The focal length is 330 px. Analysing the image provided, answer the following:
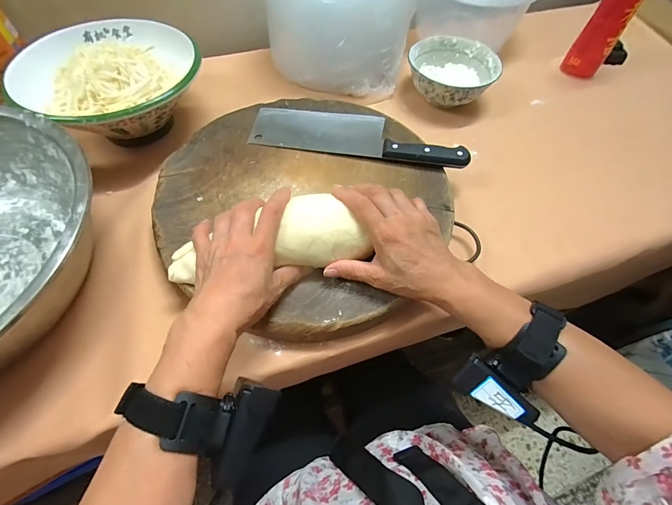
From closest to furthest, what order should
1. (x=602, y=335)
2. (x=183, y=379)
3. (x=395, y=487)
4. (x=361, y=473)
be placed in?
1. (x=183, y=379)
2. (x=395, y=487)
3. (x=361, y=473)
4. (x=602, y=335)

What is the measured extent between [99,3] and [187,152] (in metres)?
0.442

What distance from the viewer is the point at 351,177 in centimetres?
42.2

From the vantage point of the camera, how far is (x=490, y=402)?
28.5cm

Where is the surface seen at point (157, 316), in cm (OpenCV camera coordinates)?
(-19.5, 6.9, 36.0)

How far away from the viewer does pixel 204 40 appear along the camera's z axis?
0.701 m

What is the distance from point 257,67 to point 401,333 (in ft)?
1.787

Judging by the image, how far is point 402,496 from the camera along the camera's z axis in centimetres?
25.7

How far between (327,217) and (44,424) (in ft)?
1.074

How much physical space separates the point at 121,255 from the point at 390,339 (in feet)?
1.068

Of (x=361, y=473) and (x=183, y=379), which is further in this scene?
(x=361, y=473)

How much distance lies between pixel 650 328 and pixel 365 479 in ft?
3.170

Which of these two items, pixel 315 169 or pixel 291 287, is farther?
pixel 315 169

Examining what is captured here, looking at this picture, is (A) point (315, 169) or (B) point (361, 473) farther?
(A) point (315, 169)

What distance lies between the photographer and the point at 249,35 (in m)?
0.703

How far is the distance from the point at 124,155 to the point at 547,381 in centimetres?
59.1

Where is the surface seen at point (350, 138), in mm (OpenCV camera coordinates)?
(20, -155, 449)

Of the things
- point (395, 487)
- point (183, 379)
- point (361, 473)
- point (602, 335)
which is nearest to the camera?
point (183, 379)

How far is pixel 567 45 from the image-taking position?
2.070 ft

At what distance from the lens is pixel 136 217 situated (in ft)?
1.388

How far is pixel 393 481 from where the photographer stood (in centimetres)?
26.7

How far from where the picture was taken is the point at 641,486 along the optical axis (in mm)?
226

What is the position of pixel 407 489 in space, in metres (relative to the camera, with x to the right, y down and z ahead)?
(0.057, 0.188, 0.260)
